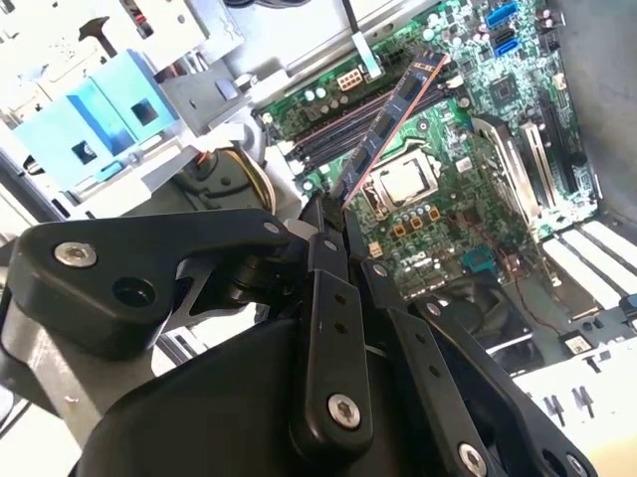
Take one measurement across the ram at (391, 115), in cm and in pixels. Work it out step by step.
True span ≈ 6.7 cm
Opposite edges: (338, 194), (435, 52)
Apparent span = √((435 - 338)² + (194 - 52)²) = 172 px
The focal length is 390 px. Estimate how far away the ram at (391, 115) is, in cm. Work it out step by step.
Depth = focal length · true span / apparent span = 390 · 6.7 / 172 = 15.2 cm
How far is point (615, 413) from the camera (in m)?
0.528
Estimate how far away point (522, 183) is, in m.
0.301
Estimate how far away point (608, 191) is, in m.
0.359
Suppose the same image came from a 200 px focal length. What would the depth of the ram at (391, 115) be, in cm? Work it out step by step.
Depth = focal length · true span / apparent span = 200 · 6.7 / 172 = 7.8 cm
